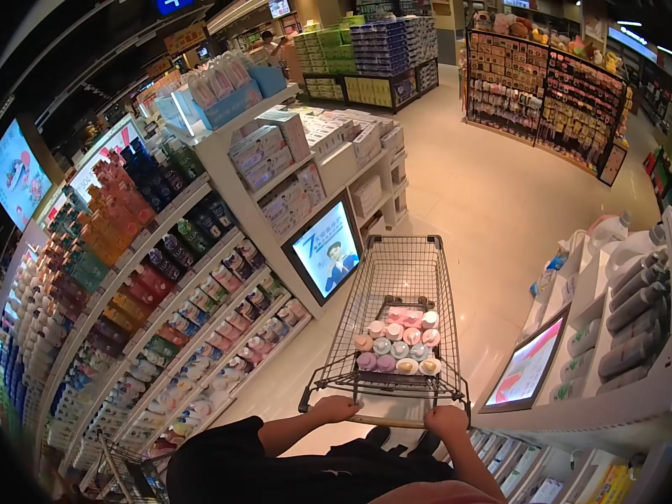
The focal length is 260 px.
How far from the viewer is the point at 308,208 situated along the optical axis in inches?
52.16

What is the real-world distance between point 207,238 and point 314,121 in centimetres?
92.3

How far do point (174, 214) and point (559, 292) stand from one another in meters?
2.049

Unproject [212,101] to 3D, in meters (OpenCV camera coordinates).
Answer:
(-0.458, -0.535, 0.736)

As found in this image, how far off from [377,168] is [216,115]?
1160 millimetres

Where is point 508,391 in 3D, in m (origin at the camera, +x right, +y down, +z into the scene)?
(0.873, 0.742, 0.964)

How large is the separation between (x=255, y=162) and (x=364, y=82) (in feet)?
13.511

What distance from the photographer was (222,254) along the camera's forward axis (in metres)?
1.153

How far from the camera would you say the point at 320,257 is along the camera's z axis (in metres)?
1.618

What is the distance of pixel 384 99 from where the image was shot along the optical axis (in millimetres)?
3892

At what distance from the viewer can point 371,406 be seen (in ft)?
5.310

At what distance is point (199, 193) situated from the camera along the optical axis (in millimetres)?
881

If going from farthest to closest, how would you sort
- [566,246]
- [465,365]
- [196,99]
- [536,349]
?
[465,365] → [566,246] → [536,349] → [196,99]

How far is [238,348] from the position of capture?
1535 mm

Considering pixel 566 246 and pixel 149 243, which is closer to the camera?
pixel 149 243

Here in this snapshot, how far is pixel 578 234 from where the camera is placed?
1.107m

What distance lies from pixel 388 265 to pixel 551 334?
3.204 ft

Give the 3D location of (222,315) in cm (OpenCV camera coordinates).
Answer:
(-64.3, 35.7, 132.4)

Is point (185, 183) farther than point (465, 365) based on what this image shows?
No

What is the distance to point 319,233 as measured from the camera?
1.505m

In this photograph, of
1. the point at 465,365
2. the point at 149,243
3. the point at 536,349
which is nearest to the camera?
the point at 149,243

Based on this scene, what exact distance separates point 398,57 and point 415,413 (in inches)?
180.91

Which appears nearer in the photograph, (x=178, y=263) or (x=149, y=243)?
(x=149, y=243)
